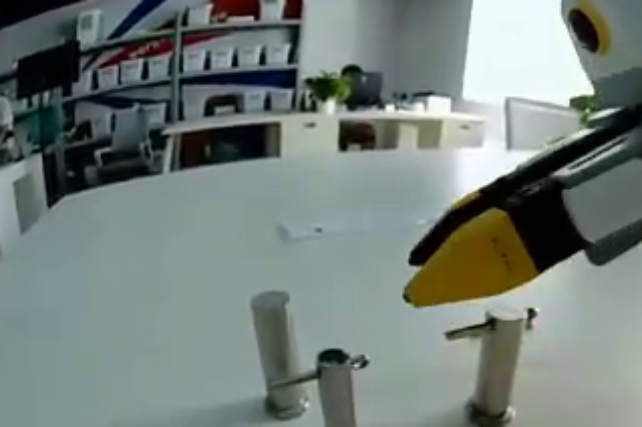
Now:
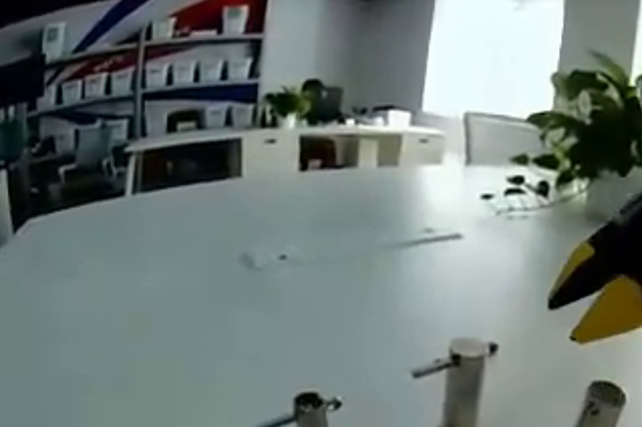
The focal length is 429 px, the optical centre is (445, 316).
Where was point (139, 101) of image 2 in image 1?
[177, 86]
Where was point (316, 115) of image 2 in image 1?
[356, 100]
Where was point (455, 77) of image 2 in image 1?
[495, 62]
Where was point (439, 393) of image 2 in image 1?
[474, 362]
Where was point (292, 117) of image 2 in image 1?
[332, 102]
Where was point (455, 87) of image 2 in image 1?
[495, 72]
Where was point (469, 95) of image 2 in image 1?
[508, 81]
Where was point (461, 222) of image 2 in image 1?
hidden
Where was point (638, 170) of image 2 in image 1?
out of view
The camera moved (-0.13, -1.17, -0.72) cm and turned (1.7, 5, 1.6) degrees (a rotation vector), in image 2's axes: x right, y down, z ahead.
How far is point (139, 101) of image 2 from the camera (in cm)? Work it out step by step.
Same point in image 1: (177, 86)
Lens distortion: too large to triangulate
Estimated depth ~ 327.4 cm
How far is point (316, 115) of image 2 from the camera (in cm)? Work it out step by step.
Same point in image 1: (356, 100)
Lens distortion: too large to triangulate
Estimated depth ~ 320.9 cm
